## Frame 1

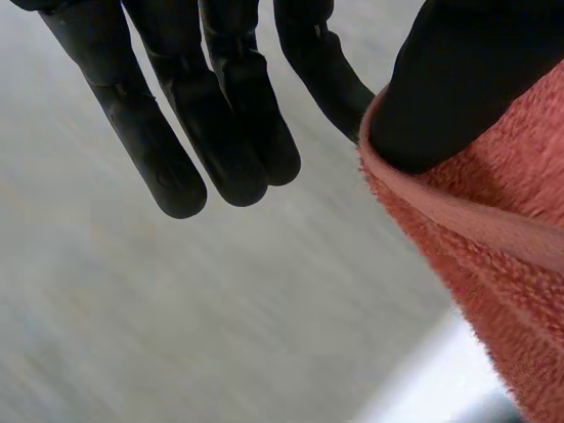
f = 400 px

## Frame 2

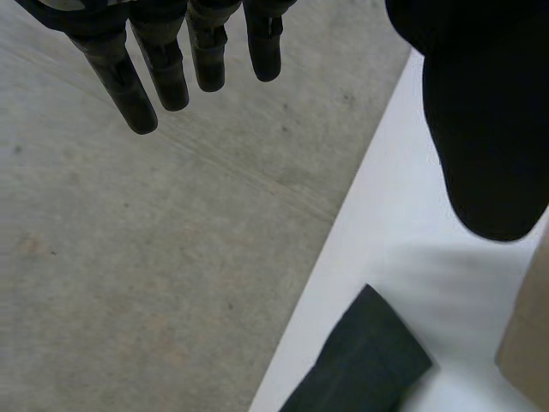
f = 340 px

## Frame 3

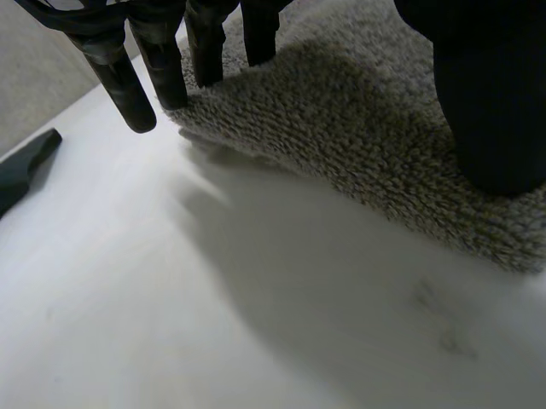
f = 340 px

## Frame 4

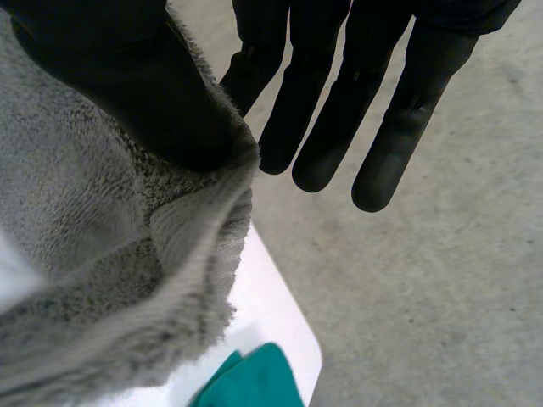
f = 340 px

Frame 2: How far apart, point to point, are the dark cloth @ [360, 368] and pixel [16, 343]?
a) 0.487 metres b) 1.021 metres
a
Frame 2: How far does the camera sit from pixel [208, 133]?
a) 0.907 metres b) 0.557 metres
b
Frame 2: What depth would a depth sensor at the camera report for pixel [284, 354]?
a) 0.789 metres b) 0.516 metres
b
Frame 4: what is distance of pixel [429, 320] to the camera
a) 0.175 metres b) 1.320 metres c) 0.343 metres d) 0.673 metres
d
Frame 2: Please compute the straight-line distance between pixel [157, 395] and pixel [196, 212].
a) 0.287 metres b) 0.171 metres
a
